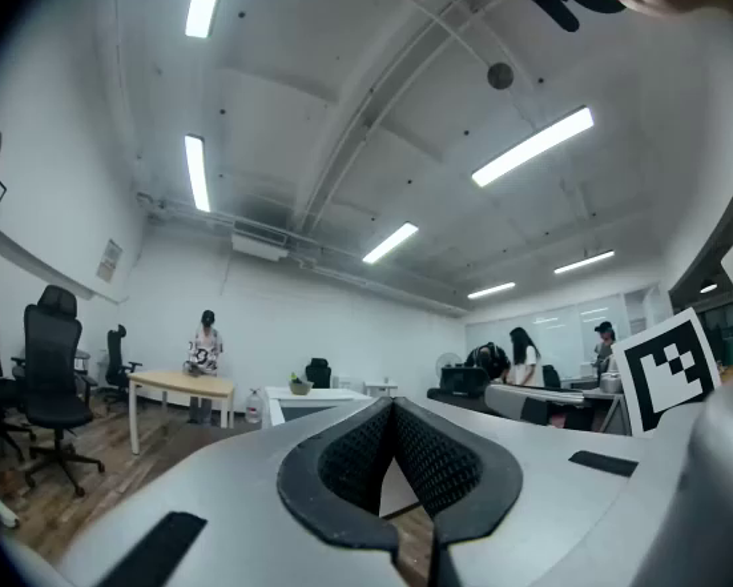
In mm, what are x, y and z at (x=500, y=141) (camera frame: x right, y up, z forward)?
(1670, 1987, 1902)

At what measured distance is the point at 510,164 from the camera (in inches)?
55.63

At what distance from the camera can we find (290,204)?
327.1cm

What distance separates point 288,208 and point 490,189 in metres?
3.446

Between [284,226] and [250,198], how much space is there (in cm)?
89.6

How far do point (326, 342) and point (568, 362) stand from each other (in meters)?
5.747

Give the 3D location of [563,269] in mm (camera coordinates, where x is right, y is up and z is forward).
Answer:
(4094, 544, 3085)

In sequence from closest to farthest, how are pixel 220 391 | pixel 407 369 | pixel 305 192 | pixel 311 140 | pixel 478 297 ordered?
pixel 220 391 → pixel 311 140 → pixel 305 192 → pixel 407 369 → pixel 478 297

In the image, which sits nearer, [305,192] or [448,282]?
[305,192]

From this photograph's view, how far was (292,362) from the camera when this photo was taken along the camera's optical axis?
146.31 inches

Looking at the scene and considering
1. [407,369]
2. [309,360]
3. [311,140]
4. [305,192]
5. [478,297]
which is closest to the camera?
[311,140]

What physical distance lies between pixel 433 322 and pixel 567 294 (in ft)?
12.322

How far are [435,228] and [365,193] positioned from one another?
5.284 feet

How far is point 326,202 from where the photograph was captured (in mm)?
3073

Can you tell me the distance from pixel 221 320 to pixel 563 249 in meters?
7.629

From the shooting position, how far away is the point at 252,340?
3.501 meters

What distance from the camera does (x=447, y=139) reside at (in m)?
2.056

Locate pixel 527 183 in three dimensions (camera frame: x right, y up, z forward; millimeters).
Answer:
(2505, 1799, 2392)

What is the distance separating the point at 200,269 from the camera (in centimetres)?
331.3

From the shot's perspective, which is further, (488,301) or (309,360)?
(488,301)

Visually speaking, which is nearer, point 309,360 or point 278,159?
point 278,159

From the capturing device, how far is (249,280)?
3.732m

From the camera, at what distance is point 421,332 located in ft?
17.503
